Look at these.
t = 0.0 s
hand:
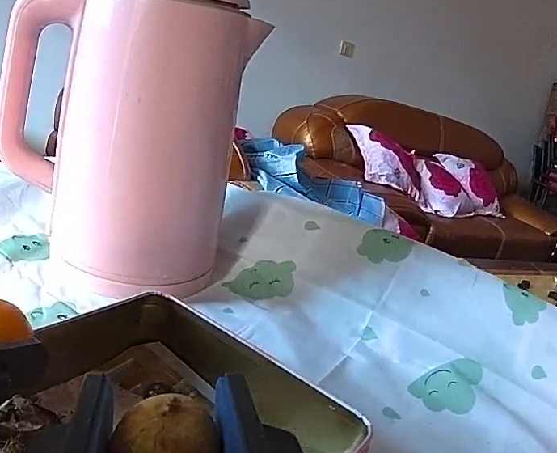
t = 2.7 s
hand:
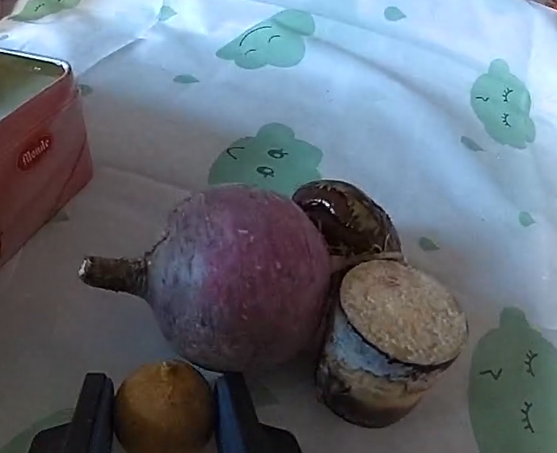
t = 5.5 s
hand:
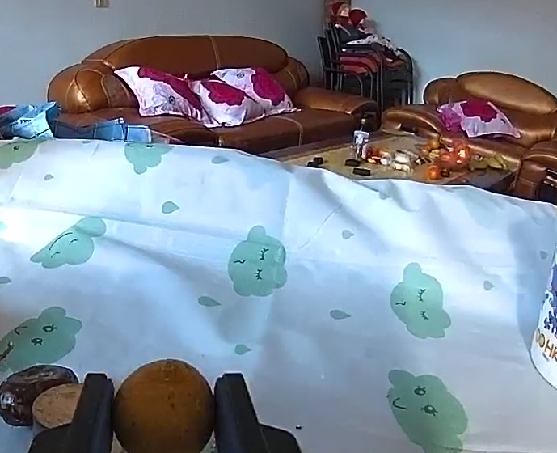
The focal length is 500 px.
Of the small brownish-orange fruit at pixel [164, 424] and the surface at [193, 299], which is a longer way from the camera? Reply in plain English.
Checking the small brownish-orange fruit at pixel [164, 424] against the surface at [193, 299], the farther from the camera turns out to be the surface at [193, 299].
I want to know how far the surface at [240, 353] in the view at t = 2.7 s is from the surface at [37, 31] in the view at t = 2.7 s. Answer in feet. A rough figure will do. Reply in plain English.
distance from the surface at [240, 353] in the view at t = 2.7 s to the surface at [37, 31] in the view at t = 2.7 s is roughly 1 foot
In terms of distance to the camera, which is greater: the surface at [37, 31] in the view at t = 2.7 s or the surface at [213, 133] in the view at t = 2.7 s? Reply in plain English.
Of the surface at [37, 31] in the view at t = 2.7 s and the surface at [213, 133] in the view at t = 2.7 s, the more remote from the camera is the surface at [37, 31] in the view at t = 2.7 s.
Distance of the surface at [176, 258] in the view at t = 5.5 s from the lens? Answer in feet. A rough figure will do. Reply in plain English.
The distance from the camera to the surface at [176, 258] in the view at t = 5.5 s is 1 foot.
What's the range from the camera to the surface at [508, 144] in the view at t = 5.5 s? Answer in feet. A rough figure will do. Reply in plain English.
As far as I can tell, the surface at [508, 144] in the view at t = 5.5 s is 10 feet from the camera.
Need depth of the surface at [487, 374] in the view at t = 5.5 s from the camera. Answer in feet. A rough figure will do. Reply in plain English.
Relative to the camera, the surface at [487, 374] in the view at t = 5.5 s sits at a depth of 1 foot.
